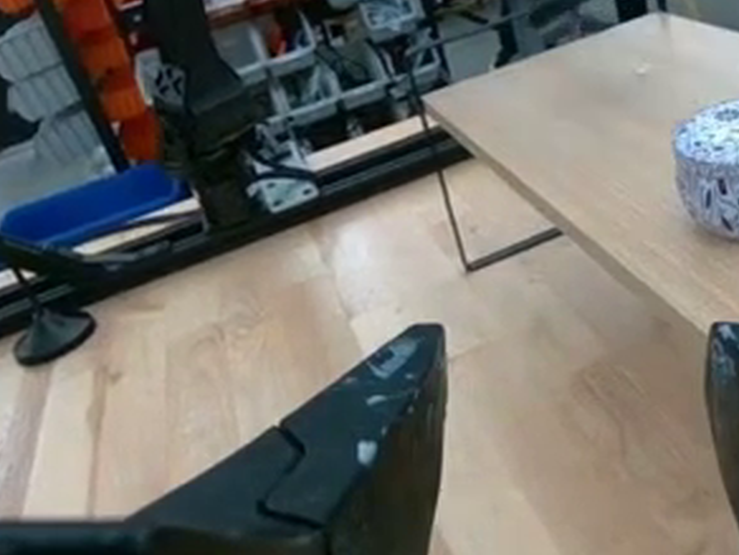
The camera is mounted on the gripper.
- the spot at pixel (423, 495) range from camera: 3.6 in
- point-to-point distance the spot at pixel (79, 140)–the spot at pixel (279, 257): 89.6 in
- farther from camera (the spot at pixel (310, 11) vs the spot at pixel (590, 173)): the spot at pixel (310, 11)
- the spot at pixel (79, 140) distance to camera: 111.4 in
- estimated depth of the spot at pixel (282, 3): 91.4 in
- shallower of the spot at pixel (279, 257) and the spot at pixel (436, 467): the spot at pixel (436, 467)
